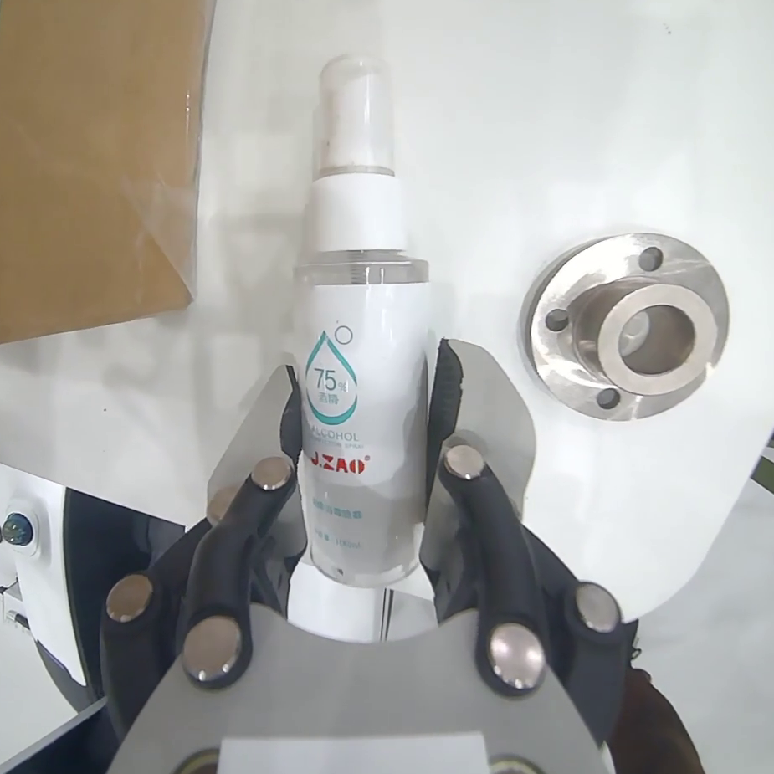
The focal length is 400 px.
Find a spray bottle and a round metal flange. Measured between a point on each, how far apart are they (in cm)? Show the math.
Spray bottle: at (361, 294), depth: about 9.9 cm
Round metal flange: at (636, 337), depth: about 11.5 cm
Gap across the image: about 8.2 cm
Depth gap = 11.5 - 9.9 = 1.6 cm
Straight-line distance = sqrt(gap across the image^2 + depth gap^2) = sqrt(8.2^2 + 1.6^2) = 8.4 cm
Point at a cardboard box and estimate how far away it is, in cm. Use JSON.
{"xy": [26, 178], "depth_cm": 7.8}
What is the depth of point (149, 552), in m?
0.66
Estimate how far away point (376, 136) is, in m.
0.10
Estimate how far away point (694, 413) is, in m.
0.13
